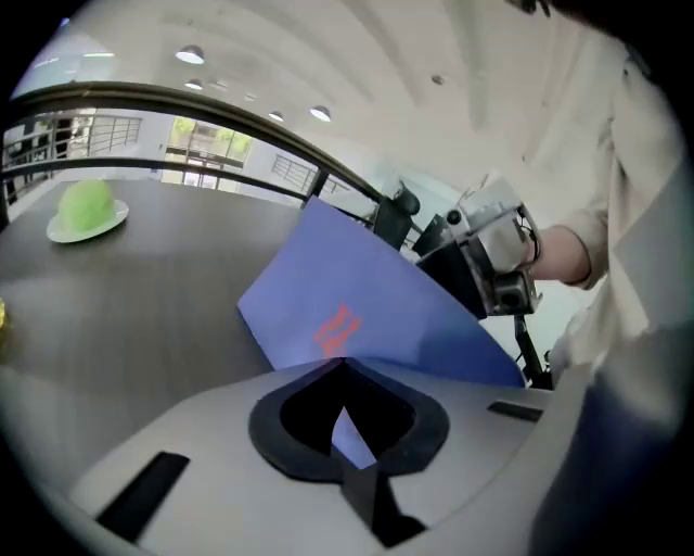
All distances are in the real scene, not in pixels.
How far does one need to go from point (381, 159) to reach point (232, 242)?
4382 millimetres

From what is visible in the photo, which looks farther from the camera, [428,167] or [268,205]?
[428,167]

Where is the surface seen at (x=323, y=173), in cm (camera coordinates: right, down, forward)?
(-10.1, -50.9, 71.9)

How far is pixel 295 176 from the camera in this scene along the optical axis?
537.5cm

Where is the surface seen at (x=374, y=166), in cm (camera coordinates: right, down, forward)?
(75.3, -276.6, 360.3)

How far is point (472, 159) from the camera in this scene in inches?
90.59

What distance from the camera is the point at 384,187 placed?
4.91 meters

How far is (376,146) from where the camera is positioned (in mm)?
3437

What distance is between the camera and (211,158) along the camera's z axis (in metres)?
4.38

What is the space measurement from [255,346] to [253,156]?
800.2cm

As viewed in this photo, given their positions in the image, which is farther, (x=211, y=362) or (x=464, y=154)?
(x=464, y=154)

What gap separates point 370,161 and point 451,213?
178.22 inches

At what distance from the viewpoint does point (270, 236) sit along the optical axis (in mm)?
366

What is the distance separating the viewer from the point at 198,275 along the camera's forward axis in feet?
0.60

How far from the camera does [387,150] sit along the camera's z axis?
329.9 cm

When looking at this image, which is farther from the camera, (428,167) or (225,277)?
(428,167)

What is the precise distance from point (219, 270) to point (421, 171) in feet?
13.08
